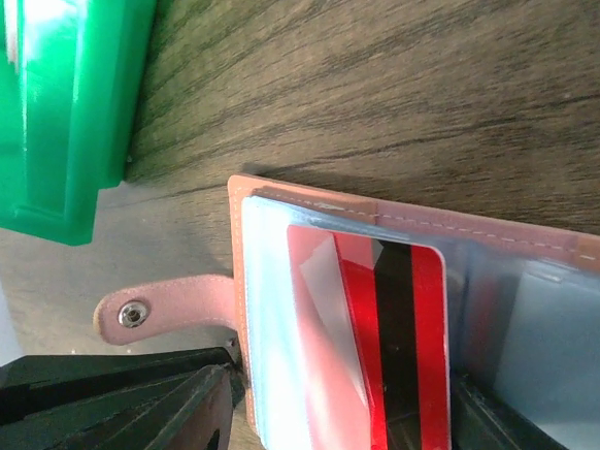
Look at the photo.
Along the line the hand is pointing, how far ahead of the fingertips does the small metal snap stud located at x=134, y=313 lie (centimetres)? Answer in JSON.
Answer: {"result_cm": 3.9}
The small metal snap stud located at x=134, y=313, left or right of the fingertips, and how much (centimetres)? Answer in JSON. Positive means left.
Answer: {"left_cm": 6.7}
